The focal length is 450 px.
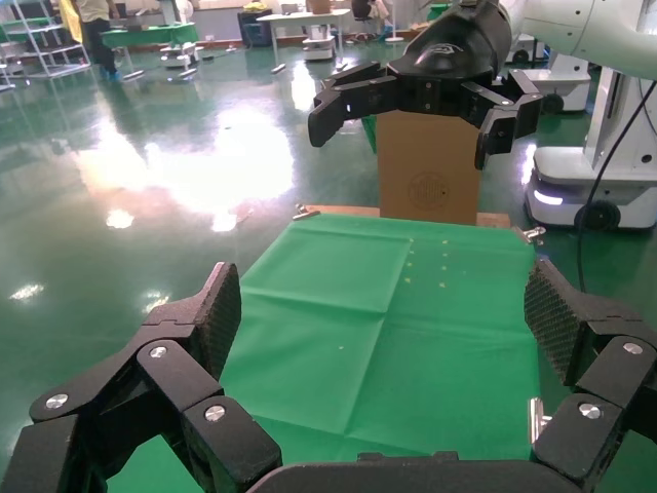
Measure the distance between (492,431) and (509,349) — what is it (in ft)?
0.546

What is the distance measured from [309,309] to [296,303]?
0.031 meters

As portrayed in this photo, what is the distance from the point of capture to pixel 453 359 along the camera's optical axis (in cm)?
71.5

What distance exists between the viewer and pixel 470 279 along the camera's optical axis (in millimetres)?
885

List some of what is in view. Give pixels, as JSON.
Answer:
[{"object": "narrow upright cardboard box", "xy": [429, 175]}]

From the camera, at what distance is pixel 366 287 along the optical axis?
87.2 centimetres

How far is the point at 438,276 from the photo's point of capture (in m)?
0.896

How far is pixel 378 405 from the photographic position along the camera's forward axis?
649 mm

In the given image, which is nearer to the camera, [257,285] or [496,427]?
[496,427]

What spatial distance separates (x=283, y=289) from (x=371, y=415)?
321 millimetres

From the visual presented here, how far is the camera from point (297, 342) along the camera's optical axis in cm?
75.4

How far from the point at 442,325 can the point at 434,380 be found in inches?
5.01

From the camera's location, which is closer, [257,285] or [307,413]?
[307,413]

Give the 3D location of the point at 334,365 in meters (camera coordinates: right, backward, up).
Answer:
(0.010, -0.711, -0.189)

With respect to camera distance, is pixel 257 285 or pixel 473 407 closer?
pixel 473 407

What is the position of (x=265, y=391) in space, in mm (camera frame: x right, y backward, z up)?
(-94, -671, -218)

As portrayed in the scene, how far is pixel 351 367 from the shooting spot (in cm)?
70.8

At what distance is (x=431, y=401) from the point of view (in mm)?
651
